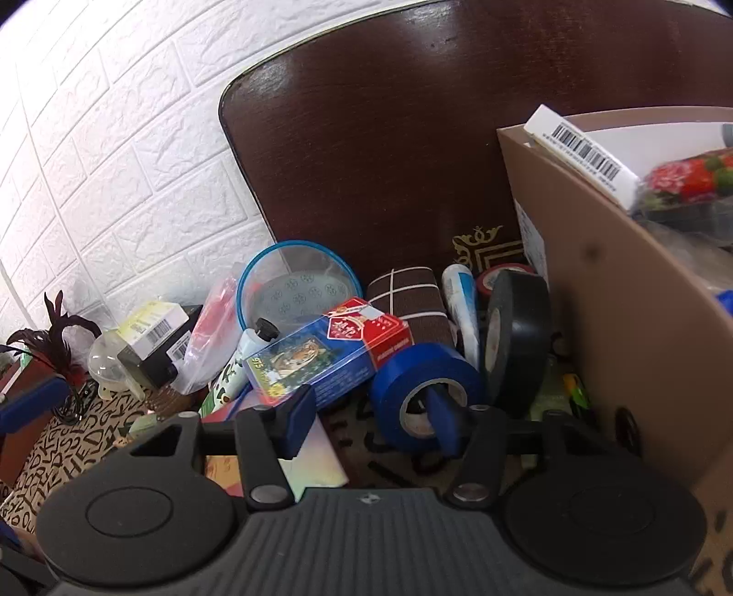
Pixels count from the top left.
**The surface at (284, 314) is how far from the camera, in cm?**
Around 25.1 centimetres.

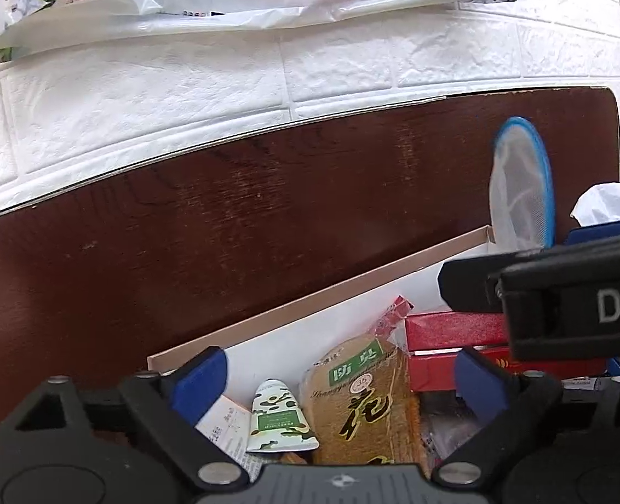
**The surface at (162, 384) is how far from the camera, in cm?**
Around 10.3 centimetres.

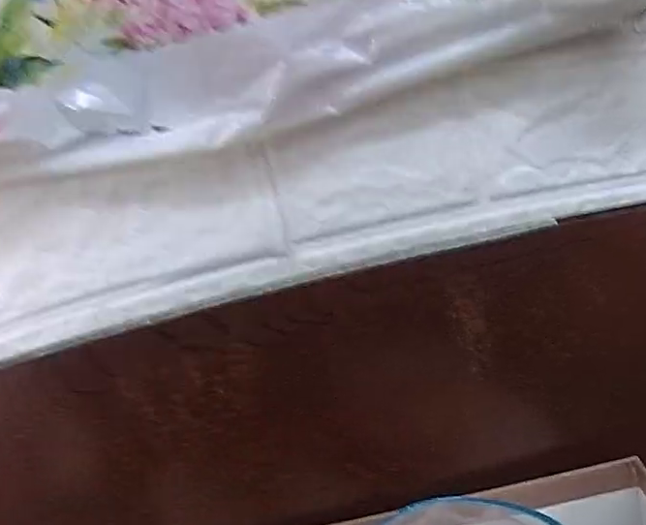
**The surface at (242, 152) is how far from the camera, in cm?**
Around 35.7 centimetres.

